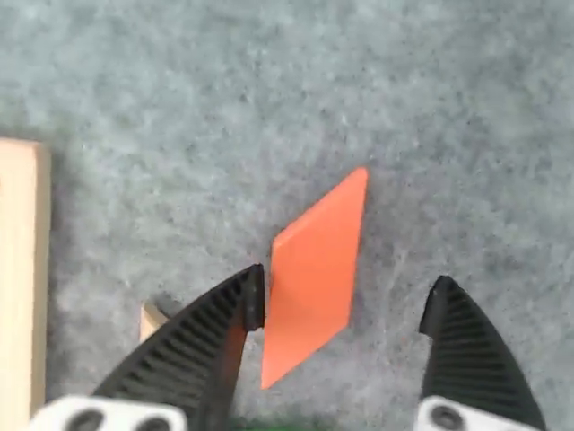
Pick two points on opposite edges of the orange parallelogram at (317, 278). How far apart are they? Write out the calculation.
Physical span ≈ 2.5 cm
Edge pixels: (270, 272), (355, 283)
Span in the image = √((355 − 270)² + (283 − 272)²) = 86 px
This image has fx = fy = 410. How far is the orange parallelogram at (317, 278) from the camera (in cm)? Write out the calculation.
Depth = focal length × physical span ÷ span in the image = 410 × 2.5 ÷ 86 = 11.9 cm
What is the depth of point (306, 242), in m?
0.12
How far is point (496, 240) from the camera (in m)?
0.13
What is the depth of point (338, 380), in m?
0.13
